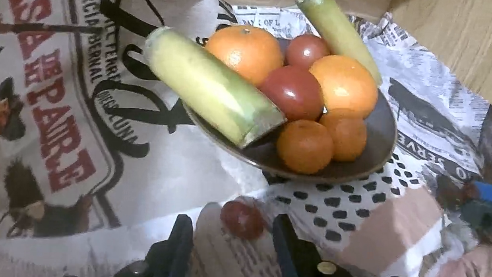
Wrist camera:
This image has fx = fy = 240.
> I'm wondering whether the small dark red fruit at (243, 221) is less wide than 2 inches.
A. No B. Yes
B.
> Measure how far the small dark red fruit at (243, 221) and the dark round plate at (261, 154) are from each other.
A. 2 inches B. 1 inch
A.
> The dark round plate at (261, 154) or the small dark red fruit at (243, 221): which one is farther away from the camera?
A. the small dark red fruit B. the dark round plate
B.
